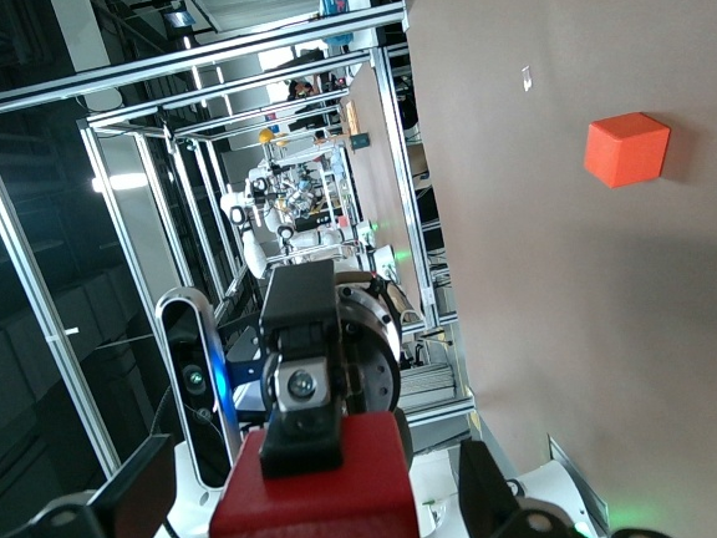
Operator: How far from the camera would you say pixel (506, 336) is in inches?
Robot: 42.1in.
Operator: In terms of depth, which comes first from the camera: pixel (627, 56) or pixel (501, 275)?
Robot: Pixel (627, 56).
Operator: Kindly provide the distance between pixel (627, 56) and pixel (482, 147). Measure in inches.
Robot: 18.5in.
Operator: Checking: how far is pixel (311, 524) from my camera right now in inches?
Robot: 4.9in.
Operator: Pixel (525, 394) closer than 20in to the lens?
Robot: No.
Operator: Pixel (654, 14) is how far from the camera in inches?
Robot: 16.7in.
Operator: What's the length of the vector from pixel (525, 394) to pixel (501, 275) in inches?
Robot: 10.1in.
